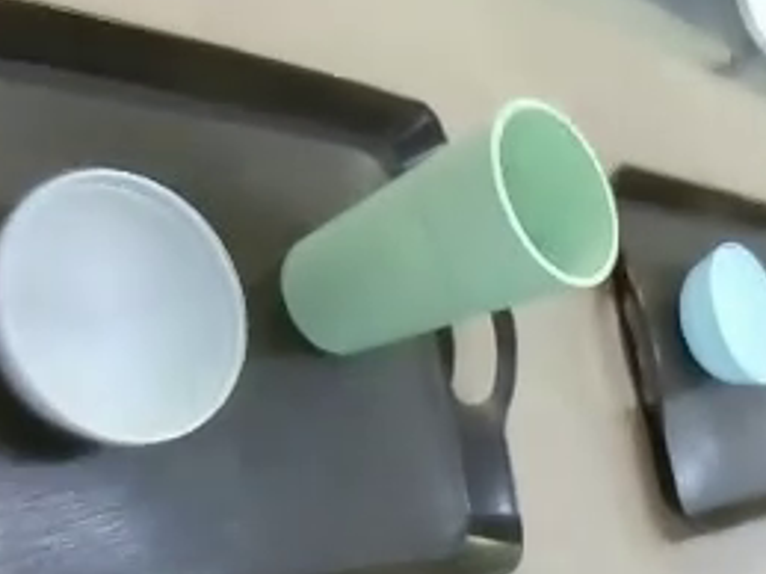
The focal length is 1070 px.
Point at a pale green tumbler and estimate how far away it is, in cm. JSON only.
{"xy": [501, 223], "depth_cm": 46.6}
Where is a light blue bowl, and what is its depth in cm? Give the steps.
Position in the image: (731, 297)
Endpoints: (734, 244), (734, 383)
Size in pixels = 383 - 244 = 139 px
Real size ≈ 12.0 cm
Depth = focal length × real size / size in pixels = 1070 × 12.0 / 139 = 92.4 cm
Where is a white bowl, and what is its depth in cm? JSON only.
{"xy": [113, 288], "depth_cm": 46.8}
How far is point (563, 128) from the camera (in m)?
0.51
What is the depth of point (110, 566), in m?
0.46
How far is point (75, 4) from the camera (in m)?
0.53
